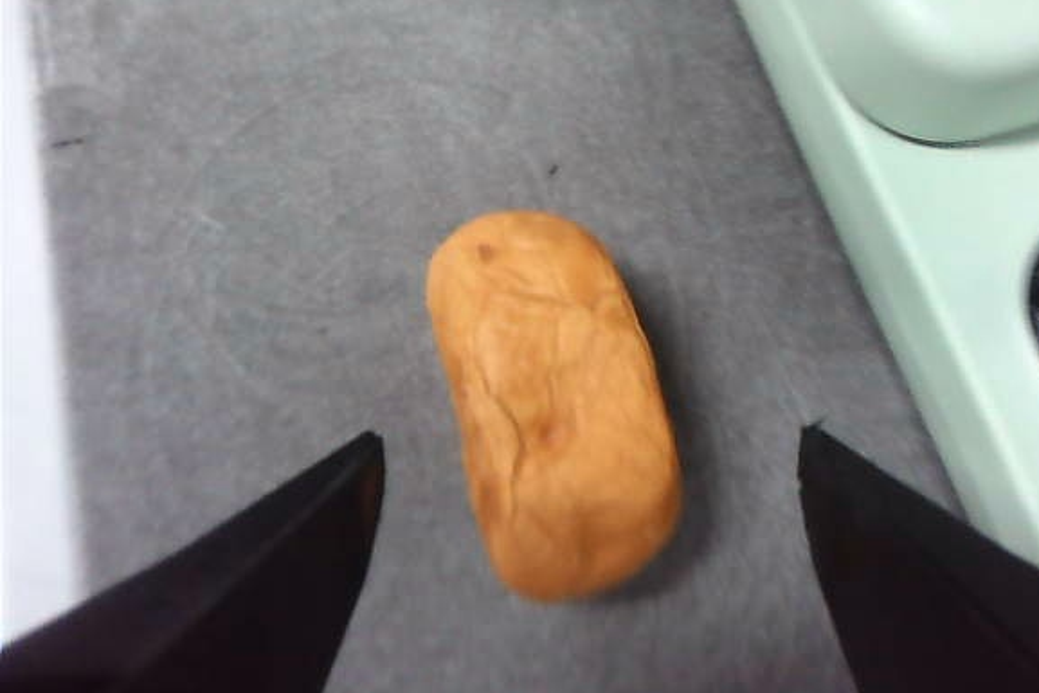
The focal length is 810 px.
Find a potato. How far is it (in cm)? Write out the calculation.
Location: (553, 402)
Opposite edges: (515, 211), (599, 592)
Size in the image = sqrt((599 - 515)**2 + (592 - 211)**2) = 390 px
Real size ~ 8.9 cm
Distance from the camera = focal length * real size / size in the image = 810 * 8.9 / 390 = 18.5 cm
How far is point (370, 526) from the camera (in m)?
0.113
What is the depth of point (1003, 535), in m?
0.174
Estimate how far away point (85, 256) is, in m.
0.232
